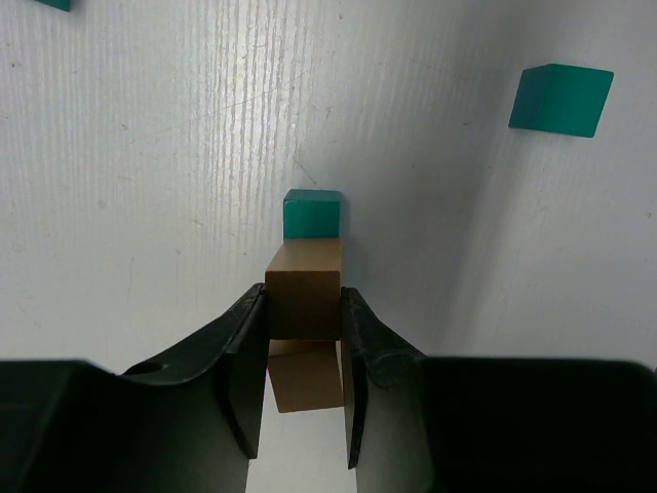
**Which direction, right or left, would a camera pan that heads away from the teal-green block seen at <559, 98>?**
left

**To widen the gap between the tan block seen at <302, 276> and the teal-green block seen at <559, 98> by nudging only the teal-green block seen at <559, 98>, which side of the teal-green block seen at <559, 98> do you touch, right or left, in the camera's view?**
left

